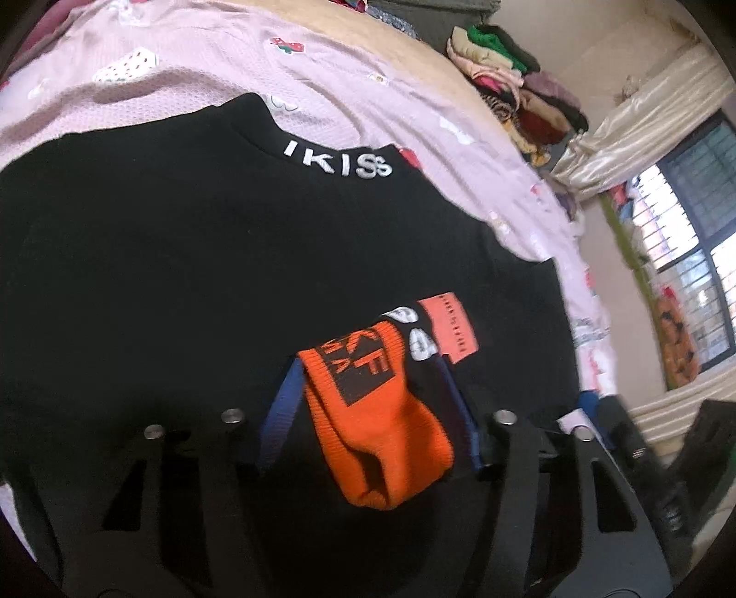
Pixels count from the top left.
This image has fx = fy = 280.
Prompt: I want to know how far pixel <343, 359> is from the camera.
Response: 0.103 m

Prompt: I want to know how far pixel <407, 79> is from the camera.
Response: 0.400 m

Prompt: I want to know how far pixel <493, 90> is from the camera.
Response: 1.118 m

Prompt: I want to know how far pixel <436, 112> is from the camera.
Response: 0.398 m

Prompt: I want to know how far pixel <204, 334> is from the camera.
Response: 0.095 m

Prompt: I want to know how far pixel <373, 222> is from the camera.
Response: 0.176 m

